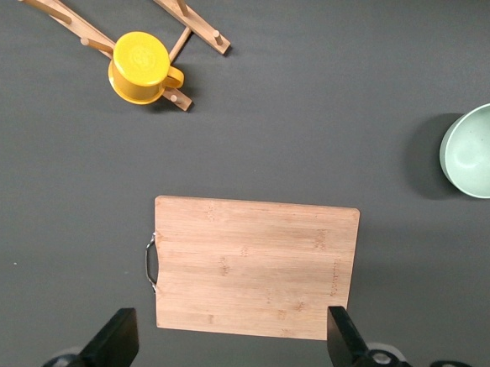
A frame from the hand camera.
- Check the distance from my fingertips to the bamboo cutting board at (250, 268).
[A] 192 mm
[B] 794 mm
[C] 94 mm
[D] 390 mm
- D
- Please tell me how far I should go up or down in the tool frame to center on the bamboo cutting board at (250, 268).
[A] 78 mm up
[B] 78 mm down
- B
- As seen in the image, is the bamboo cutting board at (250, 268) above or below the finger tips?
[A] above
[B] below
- A
